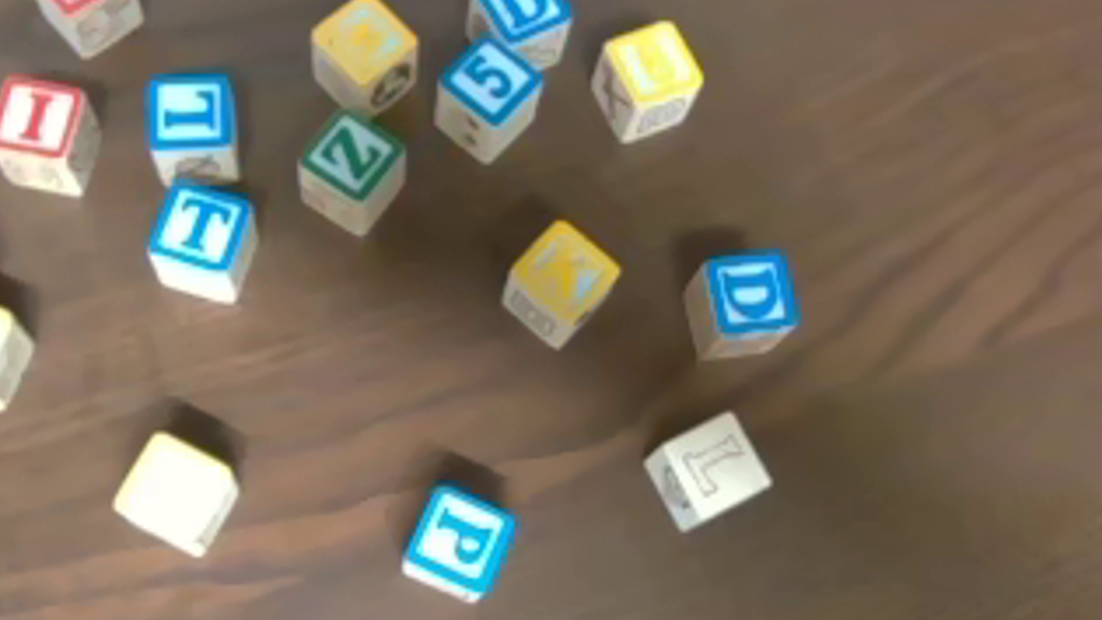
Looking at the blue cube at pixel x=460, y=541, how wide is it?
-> 3.1 cm
